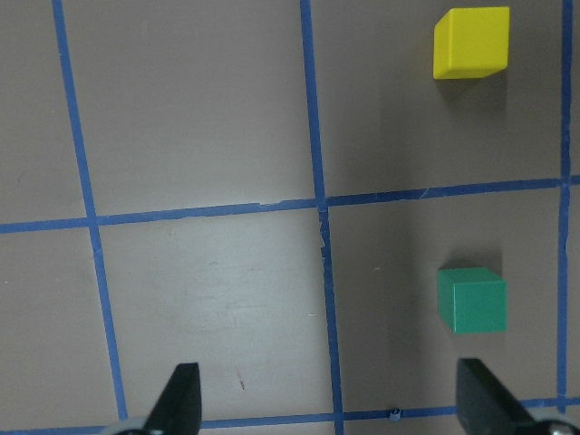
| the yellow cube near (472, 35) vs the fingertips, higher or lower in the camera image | higher |
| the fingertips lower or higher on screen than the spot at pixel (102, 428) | higher |
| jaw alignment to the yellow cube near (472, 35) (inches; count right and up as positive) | (5.4, 7.4) |
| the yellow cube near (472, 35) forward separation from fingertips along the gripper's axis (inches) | 8.5 |
